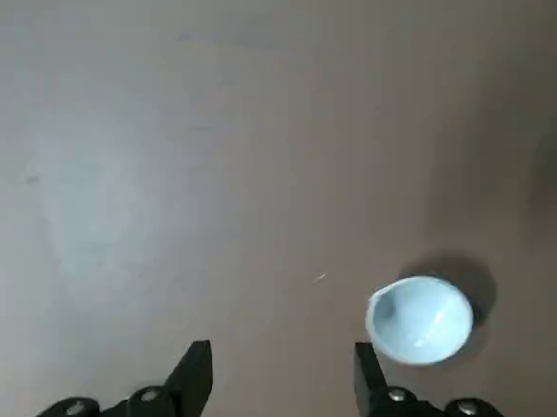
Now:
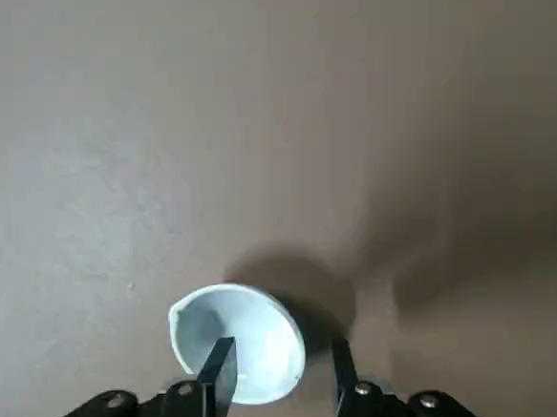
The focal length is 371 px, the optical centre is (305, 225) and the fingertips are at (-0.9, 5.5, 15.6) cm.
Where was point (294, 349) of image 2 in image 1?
[463, 318]
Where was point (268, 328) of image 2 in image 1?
[442, 305]
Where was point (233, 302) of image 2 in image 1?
[416, 289]
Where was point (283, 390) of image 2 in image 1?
[453, 350]
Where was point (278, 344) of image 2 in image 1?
[449, 315]
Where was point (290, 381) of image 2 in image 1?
[459, 343]
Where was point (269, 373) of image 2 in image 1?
[443, 337]
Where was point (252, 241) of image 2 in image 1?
[425, 250]
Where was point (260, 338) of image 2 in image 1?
[434, 313]
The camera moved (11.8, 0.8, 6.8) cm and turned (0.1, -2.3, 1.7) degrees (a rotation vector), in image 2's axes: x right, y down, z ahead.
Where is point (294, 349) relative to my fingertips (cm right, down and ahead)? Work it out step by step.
Same point in image 1: (463, 318)
Lens distortion: small
Corrected for the turn = (463, 318) rotated by (-0.1, 2.3, -1.7) degrees = (484, 315)
Disparity in x = 484 - 294 = 190 px
Pixels from centre = 484 - 305 = 179 px
Depth = (focal length * move right - pixels from centre * move ahead) / disparity = (371 * 11.8 - 179 * 6.8) / 190 = (4377.8 - 1217.2) / 190 = 3160.6 / 190 = 16.6 cm
Right of the camera = (x - centre x) * depth / focal length = (294 - 305) * 16.6 / 371 = -0.5 cm
Down from the camera = (y - centre y) * depth / focal length = (349 - 225) * 16.6 / 371 = 5.5 cm
Offset = (right, down, depth) - fingertips = (-0.5, 5.5, 16.6) - (-0.9, 5.5, 15.6) = (0.4, 0.0, 1.0) cm
If I closed now, would that point be between the fingertips? maybe
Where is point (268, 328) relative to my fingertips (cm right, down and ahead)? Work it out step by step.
Same point in image 1: (442, 305)
Lens distortion: small
Corrected for the turn = (442, 305) rotated by (-0.1, 2.3, -1.7) degrees = (462, 303)
Disparity in x = 462 - 268 = 194 px
Pixels from centre = 462 - 305 = 157 px
Depth = (focal length * move right - pixels from centre * move ahead) / disparity = (371 * 11.8 - 157 * 6.8) / 194 = (4377.8 - 1067.6) / 194 = 3310.2 / 194 = 17.1 cm
Right of the camera = (x - centre x) * depth / focal length = (268 - 305) * 17.1 / 371 = -1.7 cm
Down from the camera = (y - centre y) * depth / focal length = (328 - 225) * 17.1 / 371 = 4.7 cm
Offset = (right, down, depth) - fingertips = (-1.7, 4.7, 17.1) - (-0.9, 5.5, 15.6) = (-0.8, -0.8, 1.5) cm
If I closed now, would that point be between the fingertips? no
